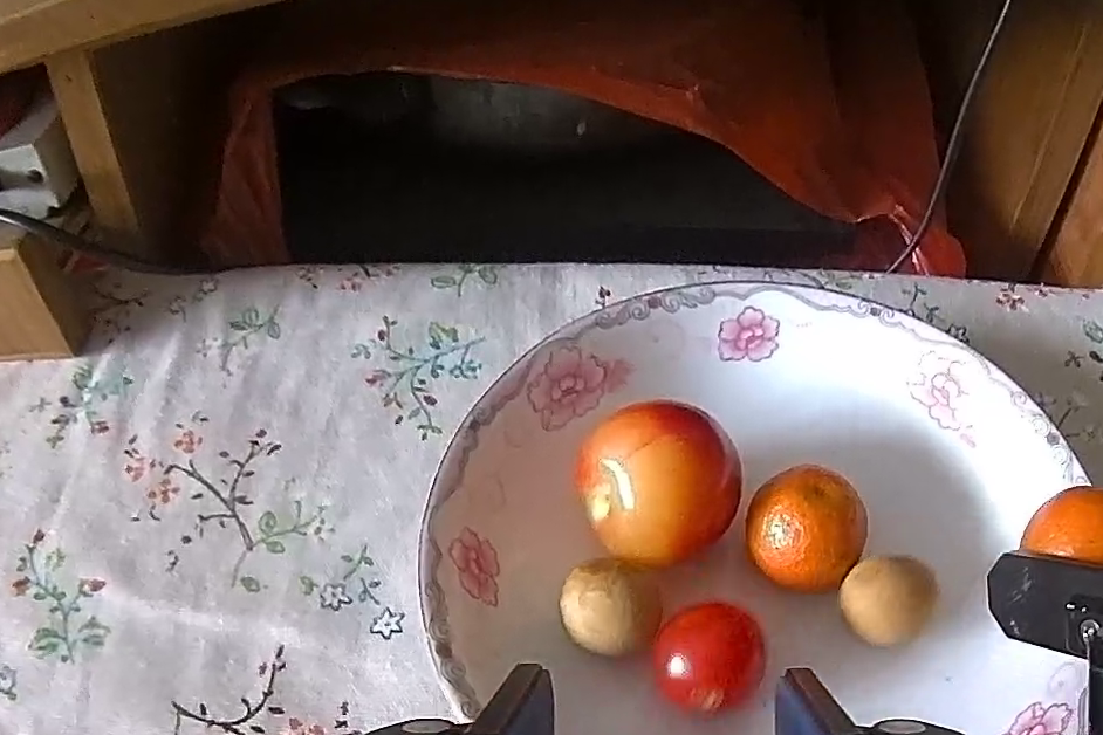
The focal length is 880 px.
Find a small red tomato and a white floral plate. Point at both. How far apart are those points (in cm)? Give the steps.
Small red tomato: pixel (707, 654), depth: about 20.3 cm
White floral plate: pixel (949, 453), depth: about 26.1 cm
Difference in the image plane: about 9.2 cm
Depth difference = 26.1 - 20.3 = 5.8 cm
Total distance = sqrt(difference in the image plane^2 + depth difference^2) = sqrt(9.2^2 + 5.8^2) = 10.9 cm
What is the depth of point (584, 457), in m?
0.227
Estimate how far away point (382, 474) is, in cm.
26.5
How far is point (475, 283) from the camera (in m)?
0.316
